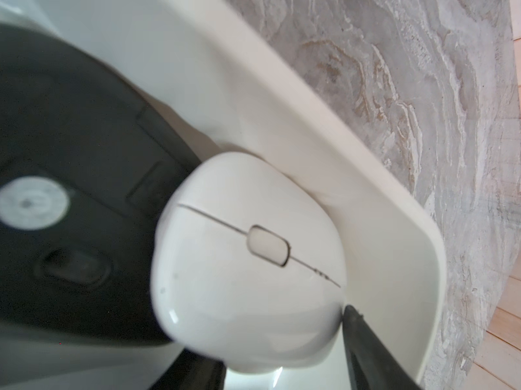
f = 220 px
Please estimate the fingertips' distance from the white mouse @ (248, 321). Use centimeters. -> 3.6 cm
